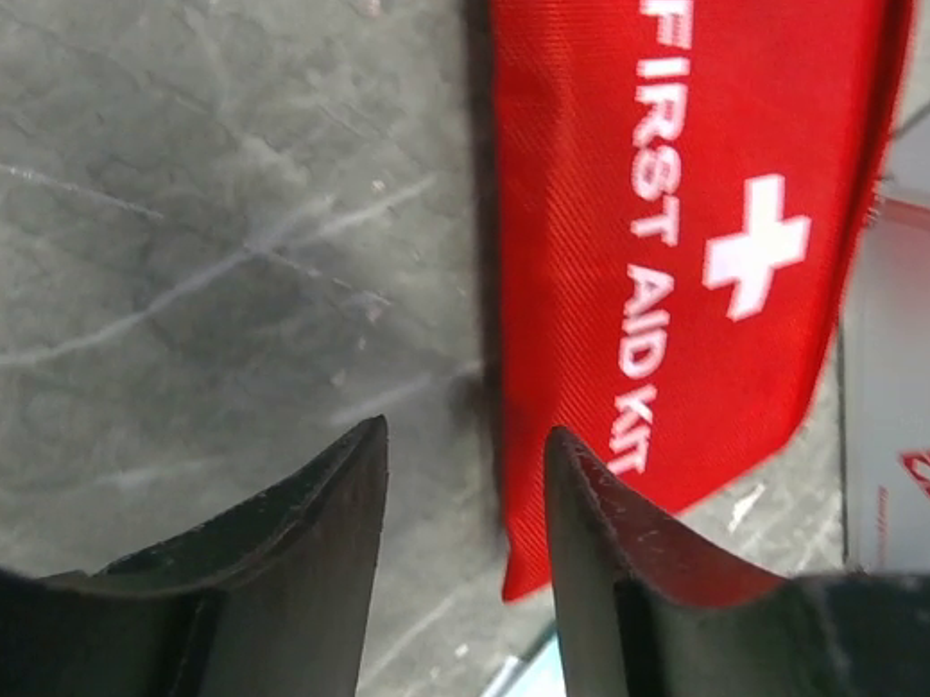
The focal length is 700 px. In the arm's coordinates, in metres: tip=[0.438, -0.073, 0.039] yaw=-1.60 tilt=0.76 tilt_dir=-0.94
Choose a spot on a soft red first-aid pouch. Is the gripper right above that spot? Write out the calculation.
Soft red first-aid pouch: at (699, 68)
Where the gripper would land: (412, 394)
Gap right in the image ≈ 0.058 m
Gap up in the image ≈ 0.071 m
Image right, in the arm's axes = (cos(yaw), sin(yaw)) = (cos(-1.60), sin(-1.60)) = (-0.029, -1.000)
Image up, in the arm's axes = (-sin(yaw), cos(yaw)) = (1.000, -0.029)
Move = gap right × image right + gap up × image up = 0.058 × (-0.029, -1.000) + 0.071 × (1.000, -0.029) = (0.069, -0.060) m
Goal = tip + move = (0.438, -0.073) + (0.069, -0.060) = (0.507, -0.133) m
Length of the move = √(0.069² + (-0.060)²) = 0.091 m
Lined up (within 0.02 m)? 0.091 ≥ 0.02, so no
